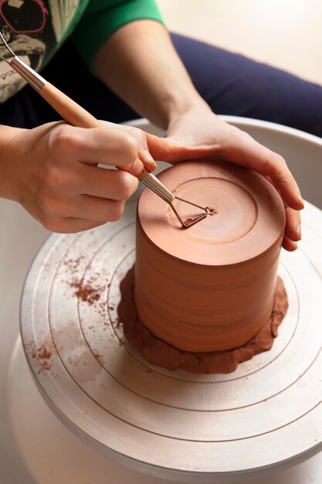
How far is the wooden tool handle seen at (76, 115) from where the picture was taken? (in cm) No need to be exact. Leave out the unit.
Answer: 61
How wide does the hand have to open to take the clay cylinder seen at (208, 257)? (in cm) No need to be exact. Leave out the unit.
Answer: 11
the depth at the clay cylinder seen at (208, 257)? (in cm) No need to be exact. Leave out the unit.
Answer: 64
